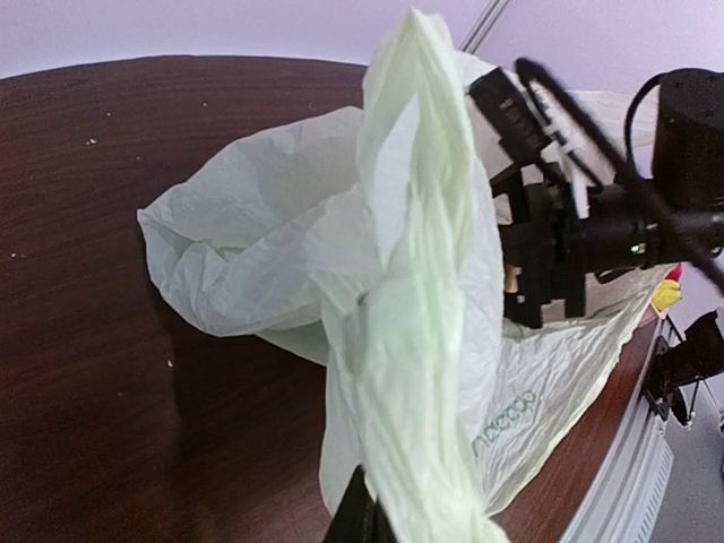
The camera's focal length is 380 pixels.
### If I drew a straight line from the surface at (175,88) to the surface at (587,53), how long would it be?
29.5 inches

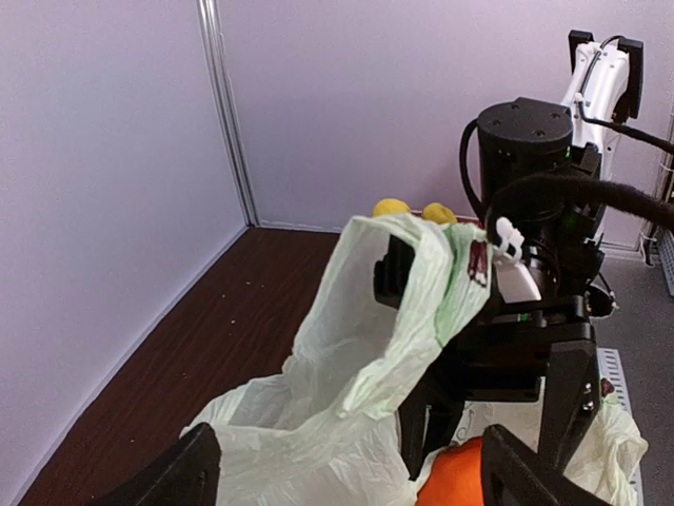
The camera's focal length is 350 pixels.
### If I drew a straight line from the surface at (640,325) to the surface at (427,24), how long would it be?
26.9 inches

